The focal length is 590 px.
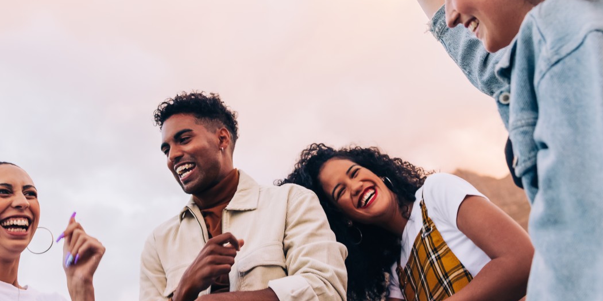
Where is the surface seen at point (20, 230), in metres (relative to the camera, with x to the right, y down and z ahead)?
(-1.77, 0.50, 3.65)

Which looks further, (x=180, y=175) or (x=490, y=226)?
(x=180, y=175)

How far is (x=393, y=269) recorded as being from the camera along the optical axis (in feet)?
11.5

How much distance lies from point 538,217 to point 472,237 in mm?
1511

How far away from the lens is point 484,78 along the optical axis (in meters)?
2.32

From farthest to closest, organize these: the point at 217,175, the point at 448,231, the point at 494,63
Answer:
the point at 217,175
the point at 448,231
the point at 494,63

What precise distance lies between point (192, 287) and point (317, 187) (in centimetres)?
137

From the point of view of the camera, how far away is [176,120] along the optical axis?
3.69 metres

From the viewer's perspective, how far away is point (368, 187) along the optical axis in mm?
3517

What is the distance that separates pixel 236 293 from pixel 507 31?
158 cm

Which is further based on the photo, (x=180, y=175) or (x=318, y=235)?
(x=180, y=175)

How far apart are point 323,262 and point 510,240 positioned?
2.68 feet

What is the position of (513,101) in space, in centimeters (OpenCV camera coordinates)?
(46, -10, 131)

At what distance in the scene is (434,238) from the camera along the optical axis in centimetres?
286

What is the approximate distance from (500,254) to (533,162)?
133 cm

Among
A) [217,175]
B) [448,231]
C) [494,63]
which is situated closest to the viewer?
[494,63]

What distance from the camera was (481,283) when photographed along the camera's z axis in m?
2.46

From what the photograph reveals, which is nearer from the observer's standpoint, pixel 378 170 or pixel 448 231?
pixel 448 231

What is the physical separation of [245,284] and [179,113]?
4.65ft

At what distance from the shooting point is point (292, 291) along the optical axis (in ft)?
8.32

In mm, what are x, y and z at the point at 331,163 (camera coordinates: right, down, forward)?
(185, 80, 3748)

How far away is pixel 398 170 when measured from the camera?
3887 mm

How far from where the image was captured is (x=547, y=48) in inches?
47.6
